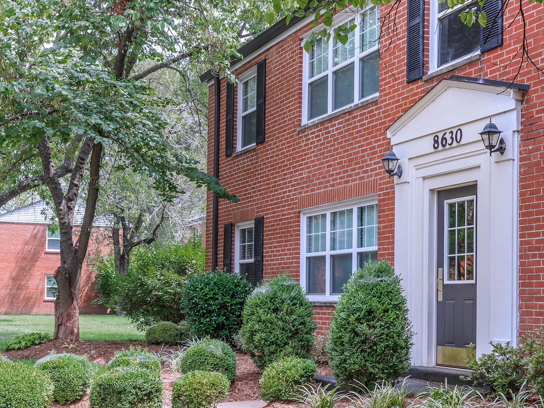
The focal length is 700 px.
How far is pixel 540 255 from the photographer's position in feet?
23.6

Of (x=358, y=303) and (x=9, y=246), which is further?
(x=9, y=246)

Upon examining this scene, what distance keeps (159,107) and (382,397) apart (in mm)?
13559

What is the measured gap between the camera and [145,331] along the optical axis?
1767 centimetres

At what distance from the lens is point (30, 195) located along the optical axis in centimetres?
2958

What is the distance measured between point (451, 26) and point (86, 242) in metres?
8.97

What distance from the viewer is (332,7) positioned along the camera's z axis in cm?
609

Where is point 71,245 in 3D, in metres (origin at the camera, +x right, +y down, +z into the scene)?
(-4.05, 0.85, 14.68)

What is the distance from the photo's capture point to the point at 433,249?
349 inches

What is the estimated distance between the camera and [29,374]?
6771 mm

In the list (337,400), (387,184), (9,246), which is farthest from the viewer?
(9,246)

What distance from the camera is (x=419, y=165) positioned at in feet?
29.9

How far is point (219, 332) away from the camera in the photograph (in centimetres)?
1236

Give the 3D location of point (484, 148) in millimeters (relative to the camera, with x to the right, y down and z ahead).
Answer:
(2459, -646, 7969)

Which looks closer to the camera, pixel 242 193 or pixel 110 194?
pixel 242 193

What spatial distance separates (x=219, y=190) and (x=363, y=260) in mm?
3788

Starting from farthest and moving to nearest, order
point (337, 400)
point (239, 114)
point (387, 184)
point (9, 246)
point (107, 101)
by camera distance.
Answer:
1. point (9, 246)
2. point (239, 114)
3. point (107, 101)
4. point (387, 184)
5. point (337, 400)

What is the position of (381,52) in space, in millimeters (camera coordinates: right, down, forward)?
(1602, -2224, 10260)

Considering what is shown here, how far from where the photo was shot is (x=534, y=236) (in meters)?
7.26

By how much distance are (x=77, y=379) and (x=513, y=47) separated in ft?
20.1

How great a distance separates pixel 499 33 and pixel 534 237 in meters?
2.51

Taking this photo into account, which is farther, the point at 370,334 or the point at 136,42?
the point at 136,42

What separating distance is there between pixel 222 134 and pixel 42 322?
14732 mm
